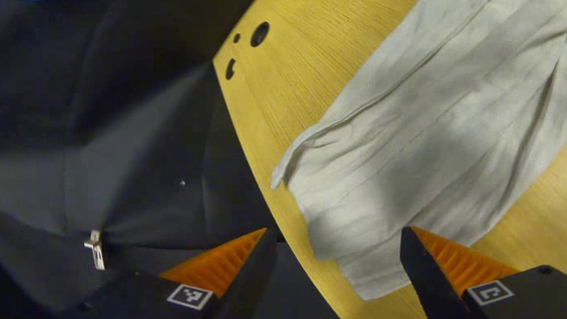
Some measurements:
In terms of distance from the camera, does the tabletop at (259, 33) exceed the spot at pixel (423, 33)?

yep

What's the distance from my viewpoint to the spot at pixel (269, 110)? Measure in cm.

Roughly 36.5 cm.

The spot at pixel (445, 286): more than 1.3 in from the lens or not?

yep

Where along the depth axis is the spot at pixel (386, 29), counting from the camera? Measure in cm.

Approximately 22.5 cm.

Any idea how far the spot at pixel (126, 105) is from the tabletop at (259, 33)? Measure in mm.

The distance is about 382 mm.

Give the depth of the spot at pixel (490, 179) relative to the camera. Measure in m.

About 0.142 m from the camera.

